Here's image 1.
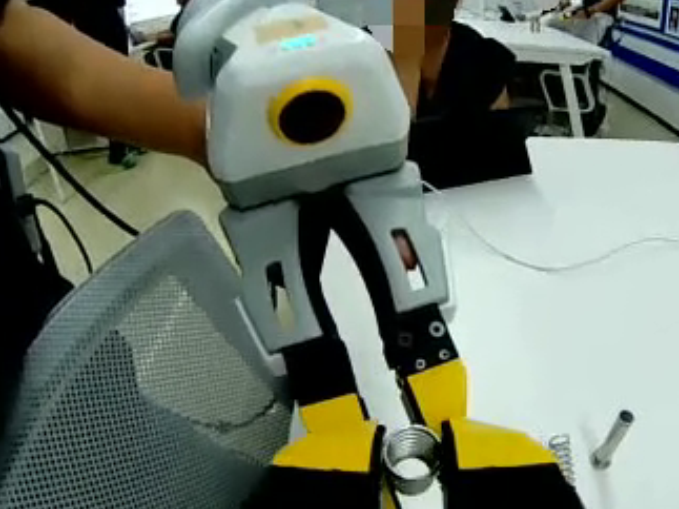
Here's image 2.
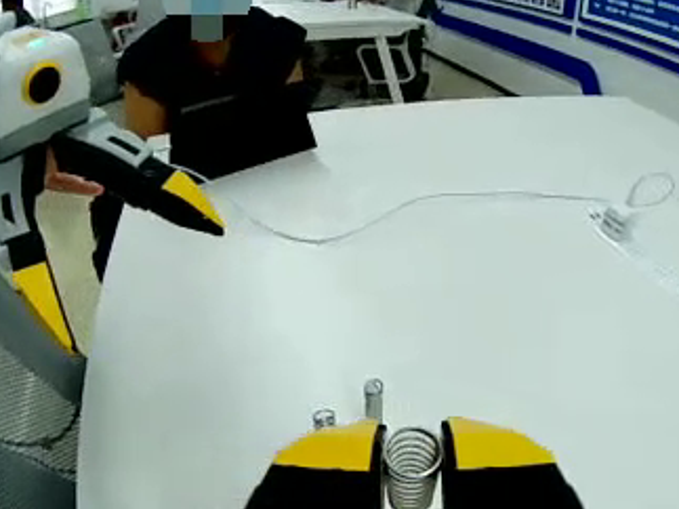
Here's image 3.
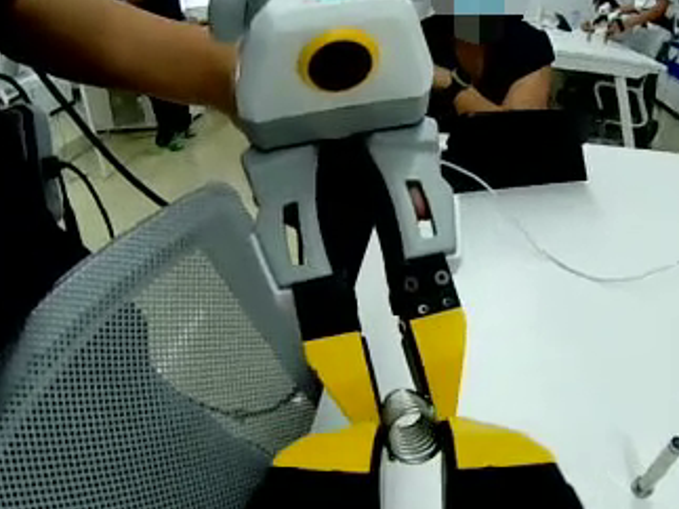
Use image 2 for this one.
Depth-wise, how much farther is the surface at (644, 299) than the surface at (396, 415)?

6.7 centimeters

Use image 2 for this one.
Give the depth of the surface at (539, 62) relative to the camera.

282.9 centimeters

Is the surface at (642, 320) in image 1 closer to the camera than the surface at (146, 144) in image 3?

yes

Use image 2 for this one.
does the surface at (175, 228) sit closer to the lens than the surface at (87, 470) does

no

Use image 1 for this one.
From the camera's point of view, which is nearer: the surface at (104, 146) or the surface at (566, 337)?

the surface at (566, 337)

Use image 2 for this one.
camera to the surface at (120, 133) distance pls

26.3 centimeters

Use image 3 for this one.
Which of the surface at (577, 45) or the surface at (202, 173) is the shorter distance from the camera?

the surface at (577, 45)

